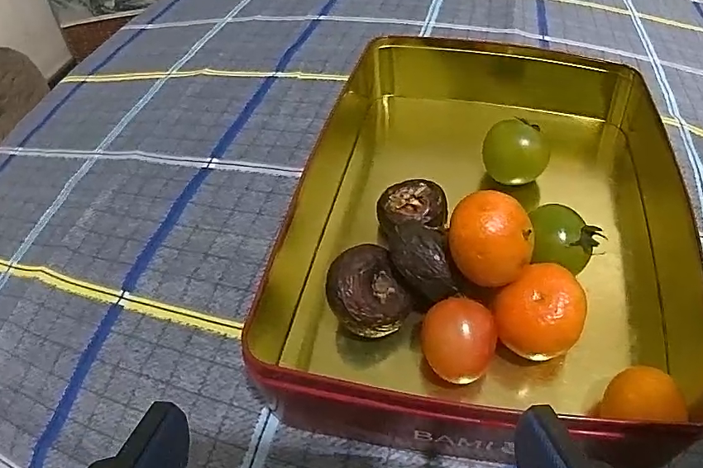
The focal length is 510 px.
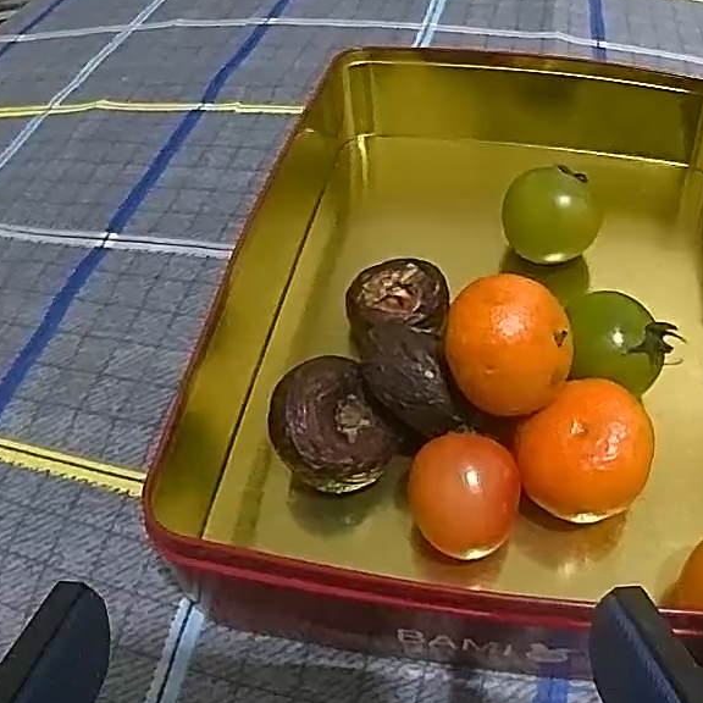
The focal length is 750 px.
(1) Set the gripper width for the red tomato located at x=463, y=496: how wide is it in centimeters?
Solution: 3.0 centimeters
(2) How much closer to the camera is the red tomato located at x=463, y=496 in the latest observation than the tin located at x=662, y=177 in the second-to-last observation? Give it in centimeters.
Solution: 3.2 centimeters
